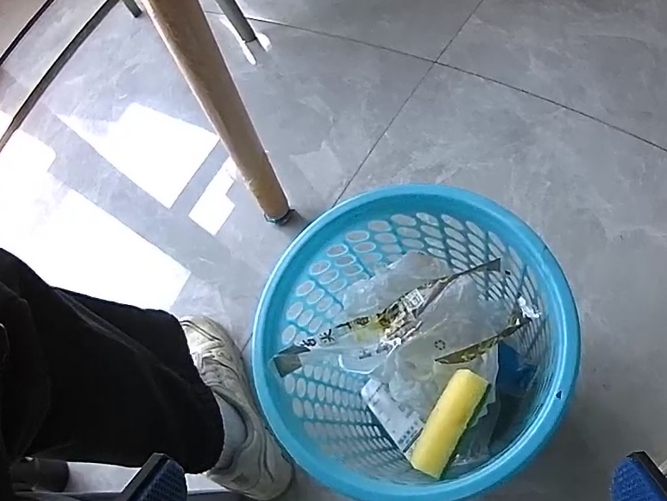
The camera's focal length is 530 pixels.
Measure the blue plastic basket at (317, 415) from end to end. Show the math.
Actual size ~ 26.6 cm
Edge pixels: (317, 479), (514, 216)
Size in pixels = sqrt((514 - 317)**2 + (479 - 216)**2) = 329 px
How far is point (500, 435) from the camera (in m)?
0.50
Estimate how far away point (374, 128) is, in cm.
80.1
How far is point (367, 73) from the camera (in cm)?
84.1
